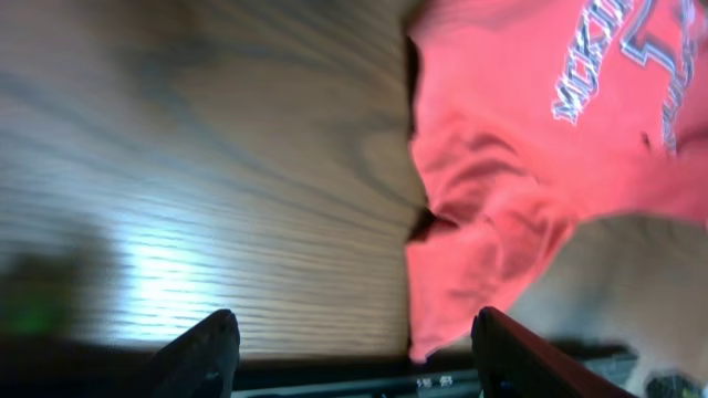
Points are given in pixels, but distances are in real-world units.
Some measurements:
> What is the direct line distance between the spot at pixel (604, 46) and the spot at pixel (27, 299)? A rough figure will do.
44cm
> From where the camera stands, is the spot at pixel (28, 208) or the spot at pixel (604, 46) closer?
The spot at pixel (28, 208)
> Determine whether the spot at pixel (257, 362) is located at a distance greater than 50cm from the camera.
No
> What distance is the spot at pixel (410, 147) from the camera at? A rough figure will do.
25cm
> What's the distance from my viewpoint to the spot at pixel (27, 299)? A rough figure will do.
17cm
> How far is the spot at pixel (579, 332) from where the picture was taken? A rough figure will do.
47cm
> Compute the depth of the spot at pixel (29, 69) in camera coordinates. A rough figure will do.
15cm
